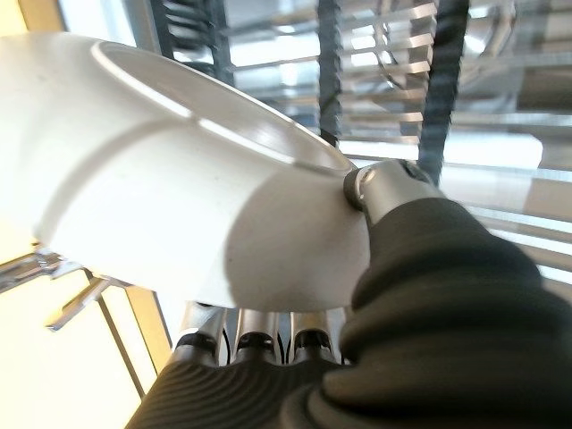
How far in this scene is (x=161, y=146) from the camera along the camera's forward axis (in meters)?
0.078

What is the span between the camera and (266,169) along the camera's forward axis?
0.087m

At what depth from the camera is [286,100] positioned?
0.841ft

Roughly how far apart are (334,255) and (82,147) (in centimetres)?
8.1

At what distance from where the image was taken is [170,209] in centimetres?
7.6

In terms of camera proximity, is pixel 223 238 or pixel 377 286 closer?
pixel 377 286

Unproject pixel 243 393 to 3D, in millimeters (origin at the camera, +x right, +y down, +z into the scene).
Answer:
(-8, 41, 63)

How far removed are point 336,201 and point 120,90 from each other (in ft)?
0.252

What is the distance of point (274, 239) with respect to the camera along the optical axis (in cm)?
8.4

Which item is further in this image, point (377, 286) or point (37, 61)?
point (37, 61)

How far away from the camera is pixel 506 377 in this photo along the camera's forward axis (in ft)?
0.127

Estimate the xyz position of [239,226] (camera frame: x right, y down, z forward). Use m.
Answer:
(-0.011, 0.003, 0.081)

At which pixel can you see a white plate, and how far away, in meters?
[179,197], 0.077 meters

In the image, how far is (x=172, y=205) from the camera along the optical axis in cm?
7.6

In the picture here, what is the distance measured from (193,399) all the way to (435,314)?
56 millimetres

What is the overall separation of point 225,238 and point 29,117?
0.064m

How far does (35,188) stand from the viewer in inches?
2.86
